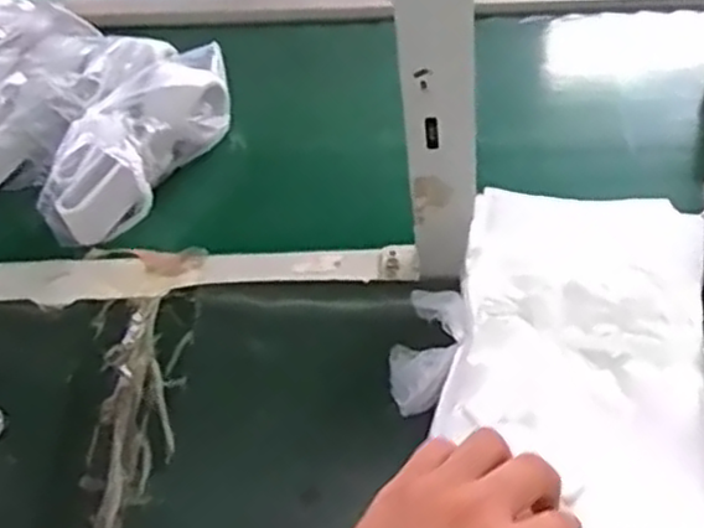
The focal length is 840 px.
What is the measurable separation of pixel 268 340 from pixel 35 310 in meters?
0.170

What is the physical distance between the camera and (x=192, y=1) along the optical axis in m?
0.841

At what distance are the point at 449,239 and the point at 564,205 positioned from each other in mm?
76

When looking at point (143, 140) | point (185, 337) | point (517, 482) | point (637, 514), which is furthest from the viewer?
point (143, 140)

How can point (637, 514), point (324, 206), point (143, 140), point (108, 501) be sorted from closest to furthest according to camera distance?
point (637, 514), point (108, 501), point (143, 140), point (324, 206)

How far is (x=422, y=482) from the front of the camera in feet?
1.240

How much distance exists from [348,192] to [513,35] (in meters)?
0.233

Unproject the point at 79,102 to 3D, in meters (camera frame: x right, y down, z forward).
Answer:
(-0.205, -0.124, 0.682)

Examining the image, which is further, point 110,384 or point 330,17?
point 330,17

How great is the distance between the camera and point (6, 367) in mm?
585

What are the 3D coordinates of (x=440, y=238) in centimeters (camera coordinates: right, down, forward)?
(5.8, -1.6, 53.6)

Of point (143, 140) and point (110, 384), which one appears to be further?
point (143, 140)

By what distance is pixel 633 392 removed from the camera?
0.450m

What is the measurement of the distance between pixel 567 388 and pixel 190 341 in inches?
9.76

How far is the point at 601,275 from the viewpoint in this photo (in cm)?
49.2

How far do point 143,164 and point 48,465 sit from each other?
223mm

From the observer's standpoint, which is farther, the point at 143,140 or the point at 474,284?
the point at 143,140

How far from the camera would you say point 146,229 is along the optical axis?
72.6 cm

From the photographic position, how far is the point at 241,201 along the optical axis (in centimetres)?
76.4

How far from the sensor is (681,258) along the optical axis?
0.484m

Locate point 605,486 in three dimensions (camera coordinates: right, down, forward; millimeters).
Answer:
(132, 116, 424)

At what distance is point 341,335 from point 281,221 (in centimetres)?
23.1

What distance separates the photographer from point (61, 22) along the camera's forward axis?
2.410 ft
